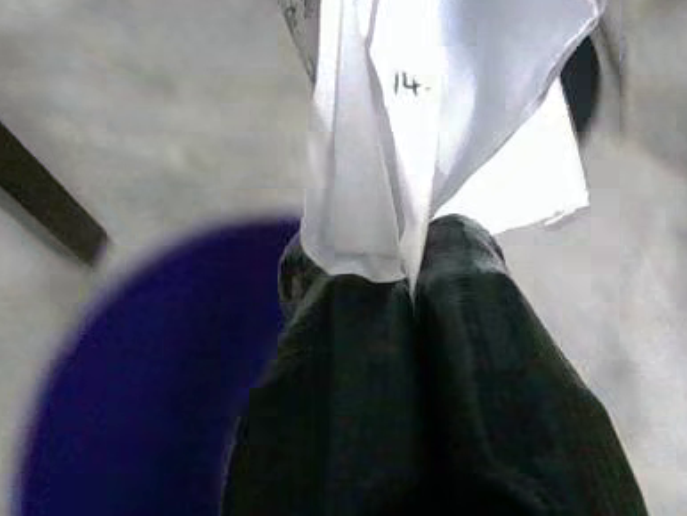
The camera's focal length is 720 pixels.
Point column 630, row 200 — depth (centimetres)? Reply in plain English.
Point column 630, row 200 sits 73 centimetres from the camera.
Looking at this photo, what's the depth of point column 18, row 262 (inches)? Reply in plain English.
Looking through the camera, point column 18, row 262 is about 29 inches away.
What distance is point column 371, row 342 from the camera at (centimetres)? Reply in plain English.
Looking through the camera, point column 371, row 342 is about 7 centimetres away.
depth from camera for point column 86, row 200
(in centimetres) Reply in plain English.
Seen from the camera, point column 86, row 200 lies at a depth of 76 centimetres.
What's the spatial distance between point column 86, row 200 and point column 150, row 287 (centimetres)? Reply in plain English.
The distance from point column 86, row 200 to point column 150, row 287 is 39 centimetres.
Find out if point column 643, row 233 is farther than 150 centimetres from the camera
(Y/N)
N.
